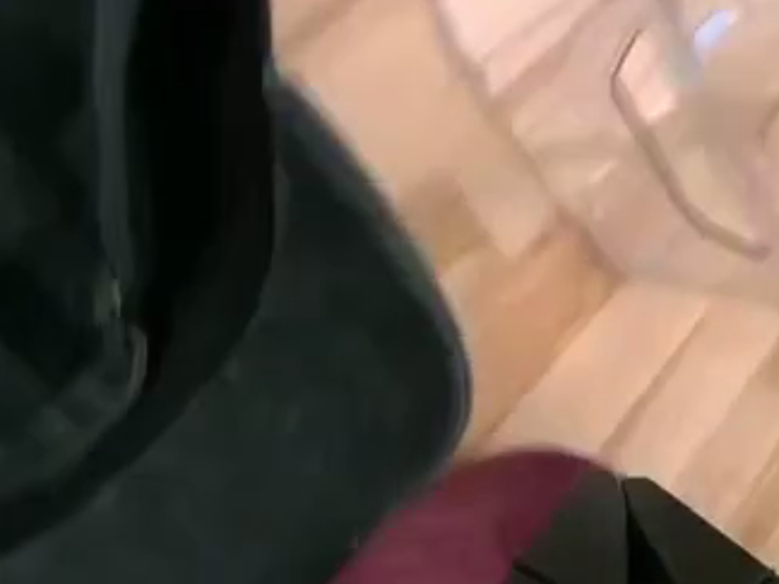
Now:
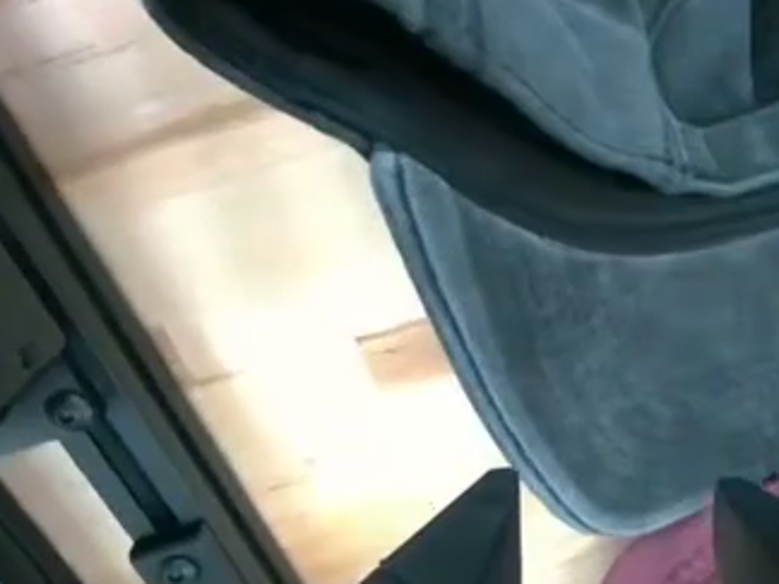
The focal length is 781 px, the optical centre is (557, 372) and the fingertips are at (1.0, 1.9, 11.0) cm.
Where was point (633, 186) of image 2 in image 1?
out of view
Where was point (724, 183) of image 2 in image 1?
[38, 469]
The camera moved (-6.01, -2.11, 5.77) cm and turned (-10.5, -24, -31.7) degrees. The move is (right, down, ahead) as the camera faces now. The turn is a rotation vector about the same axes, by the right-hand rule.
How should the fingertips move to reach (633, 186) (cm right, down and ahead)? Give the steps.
Same point in image 1: out of view, so can't triangulate
Estimated depth ≈ 15.2 cm
Right of the camera = (x - centre x) · depth / focal length = (633 - 557) · 15.2 / 781 = 1.5 cm
Down from the camera = (y - centre y) · depth / focal length = (186 - 372) · 15.2 / 781 = -3.6 cm
Offset = (right, down, depth) - fingertips = (1.5, -3.6, 15.2) - (1.0, 1.9, 11.0) = (0.5, -5.5, 4.2) cm
If I closed now, would that point be between the fingertips? no
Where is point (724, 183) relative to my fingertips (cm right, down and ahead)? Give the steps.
Same point in image 1: (38, 469)
Lens distortion: small
With the camera's turn undone = (38, 469) rotated by (10.5, 24, 31.7) degrees = (464, 160)
Disparity in x = 464 - 724 = -260 px
Pixels from centre = 464 - 557 = -93 px
Depth = (focal length · move right - pixels from centre · move ahead) / disparity = (781 · (-6.01) - (-93) · 5.77) / (-260) = (-4693.81 - (-536.61)) / (-260) = -4157.2 / (-260) = 16.0 cm
Right of the camera = (x - centre x) · depth / focal length = (724 - 557) · 16.0 / 781 = 3.4 cm
Down from the camera = (y - centre y) · depth / focal length = (183 - 372) · 16.0 / 781 = -3.9 cm
Offset = (right, down, depth) - fingertips = (3.4, -3.9, 16.0) - (1.0, 1.9, 11.0) = (2.4, -5.8, 5.0) cm
If I closed now, would that point be between the fingertips? no
